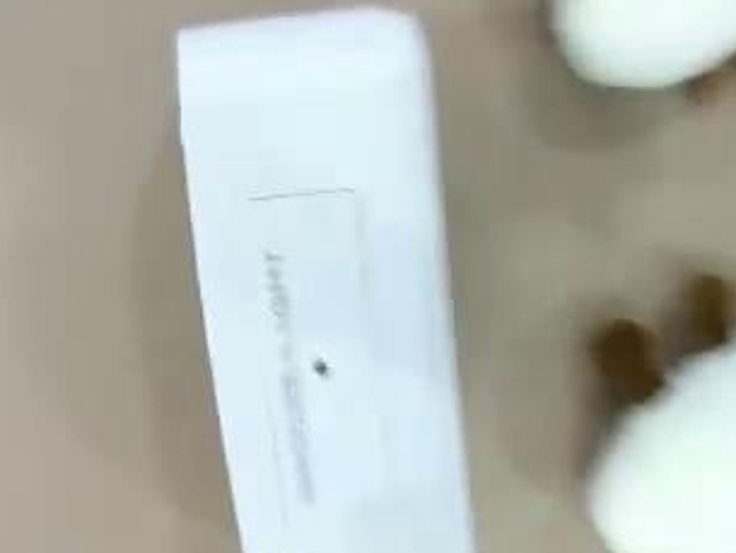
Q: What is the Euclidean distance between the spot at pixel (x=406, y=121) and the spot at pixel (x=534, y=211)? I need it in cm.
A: Around 9.0 cm, point to point.
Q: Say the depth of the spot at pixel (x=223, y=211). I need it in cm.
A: About 16.0 cm from the camera.
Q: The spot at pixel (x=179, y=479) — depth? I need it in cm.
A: It's about 23.1 cm away.
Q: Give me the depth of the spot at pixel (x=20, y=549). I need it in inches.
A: That's 8.8 in.
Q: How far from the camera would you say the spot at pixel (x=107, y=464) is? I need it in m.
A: About 0.226 m from the camera.
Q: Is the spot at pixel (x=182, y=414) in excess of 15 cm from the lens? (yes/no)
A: Yes
